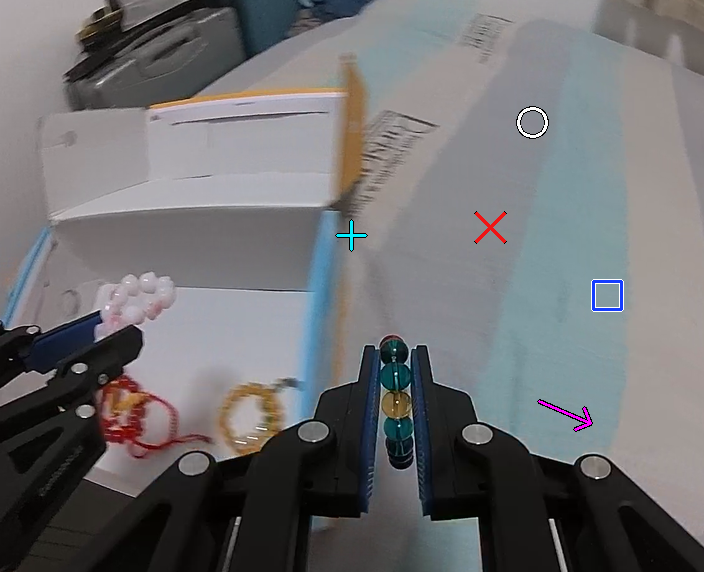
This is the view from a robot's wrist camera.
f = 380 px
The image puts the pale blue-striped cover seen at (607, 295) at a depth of 35.3 cm.
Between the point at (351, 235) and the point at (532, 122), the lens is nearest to the point at (351, 235).
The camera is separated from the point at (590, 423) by 28.0 cm.
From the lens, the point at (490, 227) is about 42.5 cm away.
